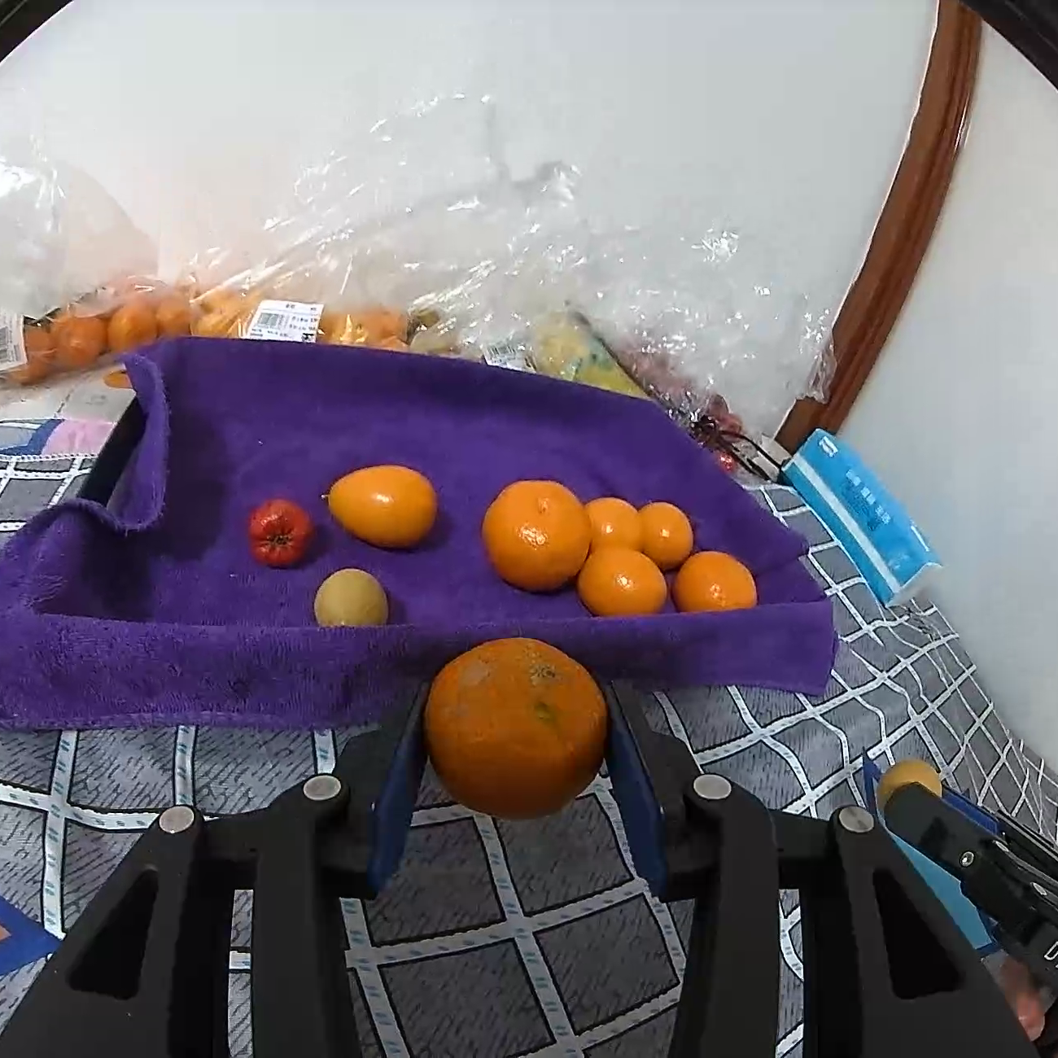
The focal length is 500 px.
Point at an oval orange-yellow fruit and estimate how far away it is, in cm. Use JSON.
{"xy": [382, 504], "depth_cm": 18.3}
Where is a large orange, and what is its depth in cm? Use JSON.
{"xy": [514, 726], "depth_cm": 9.5}
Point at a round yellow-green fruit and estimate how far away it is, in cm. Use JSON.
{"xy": [351, 598], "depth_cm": 14.8}
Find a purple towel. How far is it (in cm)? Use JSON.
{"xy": [197, 659], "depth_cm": 10.6}
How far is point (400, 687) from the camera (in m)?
0.13
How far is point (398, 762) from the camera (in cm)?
8.5
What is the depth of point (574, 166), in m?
0.34
